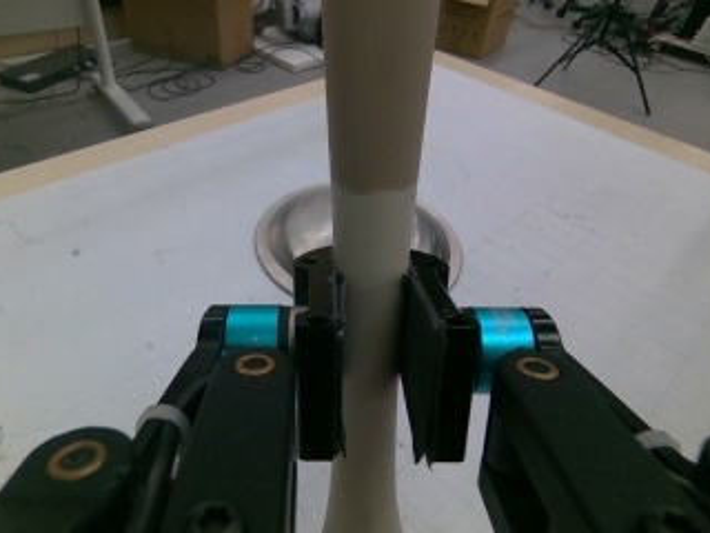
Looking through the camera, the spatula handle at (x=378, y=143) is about 8cm away.
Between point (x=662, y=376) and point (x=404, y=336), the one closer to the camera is point (x=404, y=336).
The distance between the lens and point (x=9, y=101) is 175cm.
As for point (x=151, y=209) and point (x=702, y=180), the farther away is point (x=702, y=180).
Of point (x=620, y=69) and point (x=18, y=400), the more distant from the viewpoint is point (x=620, y=69).
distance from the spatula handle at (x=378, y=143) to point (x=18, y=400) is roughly 24cm
